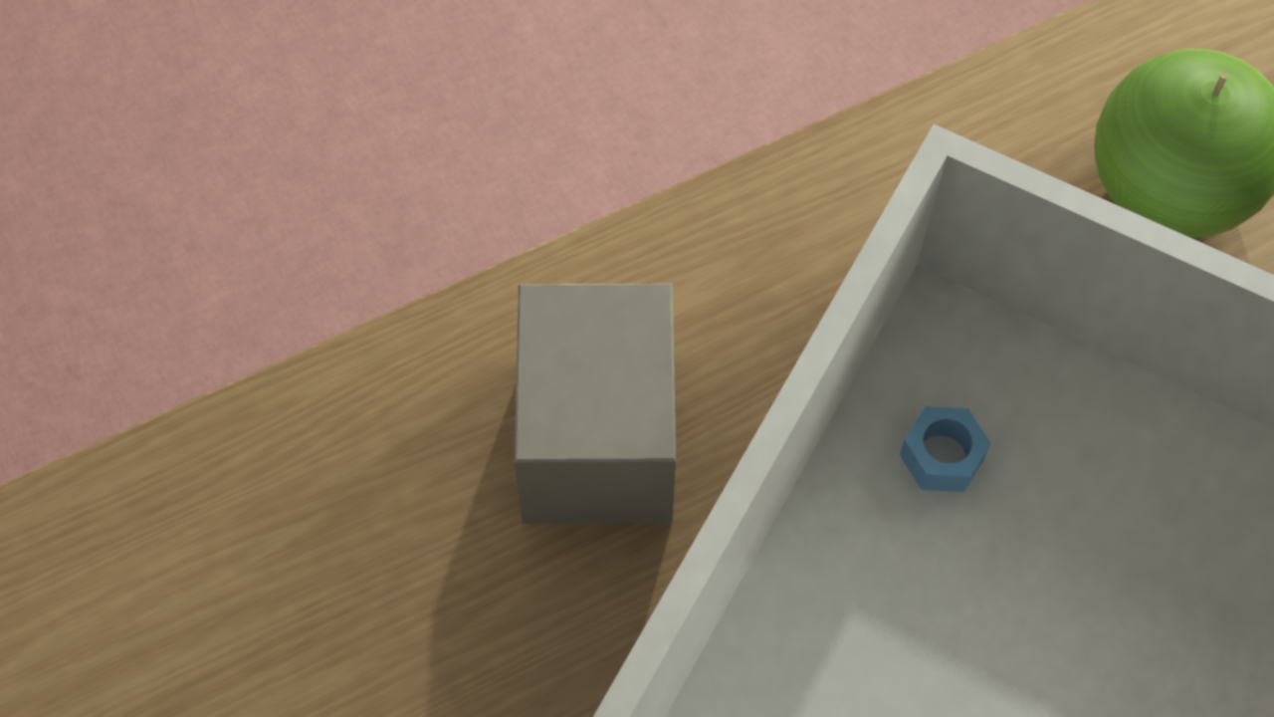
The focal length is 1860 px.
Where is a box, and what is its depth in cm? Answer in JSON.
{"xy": [595, 403], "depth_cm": 60.0}
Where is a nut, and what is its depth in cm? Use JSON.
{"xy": [955, 429], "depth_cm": 64.4}
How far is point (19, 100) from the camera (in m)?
1.851
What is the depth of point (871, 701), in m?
0.607
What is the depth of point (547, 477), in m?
0.602
